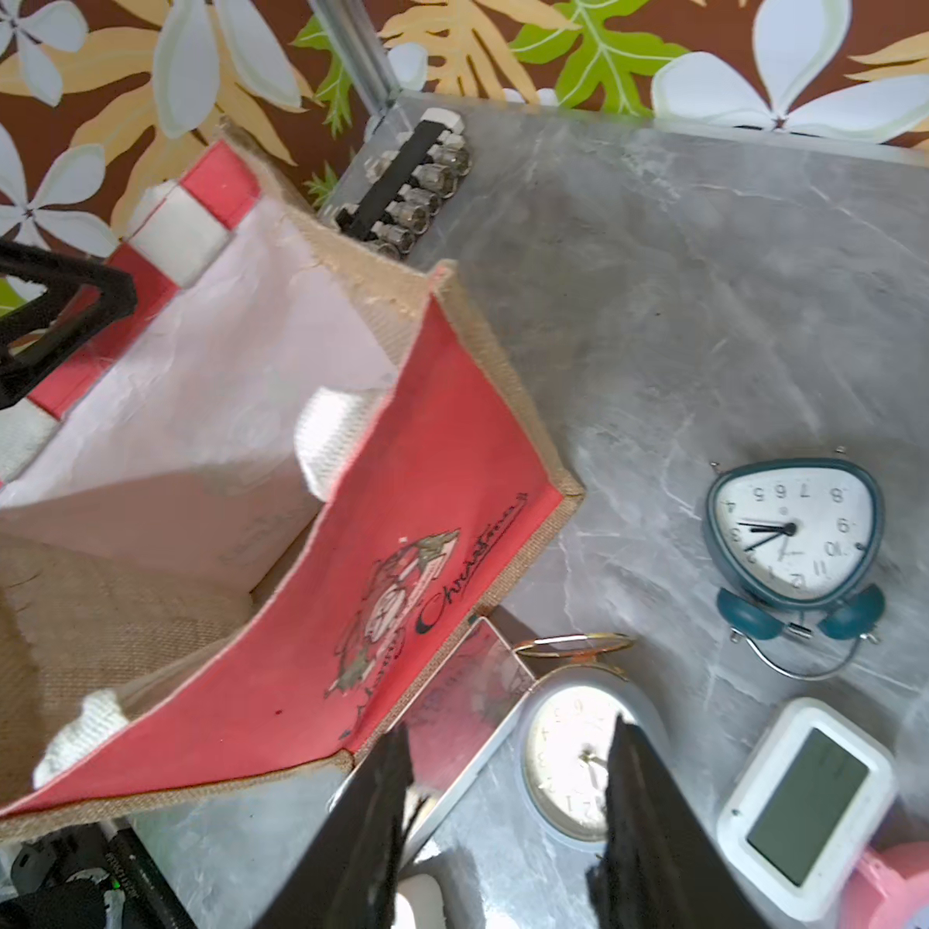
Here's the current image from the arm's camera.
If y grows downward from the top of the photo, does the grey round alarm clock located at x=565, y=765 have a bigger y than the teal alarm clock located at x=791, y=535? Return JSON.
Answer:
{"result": "yes"}
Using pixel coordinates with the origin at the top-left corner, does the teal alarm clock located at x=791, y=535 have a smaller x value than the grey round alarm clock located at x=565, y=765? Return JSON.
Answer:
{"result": "no"}
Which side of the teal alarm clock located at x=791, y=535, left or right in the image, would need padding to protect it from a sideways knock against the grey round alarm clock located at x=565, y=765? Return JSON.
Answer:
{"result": "left"}
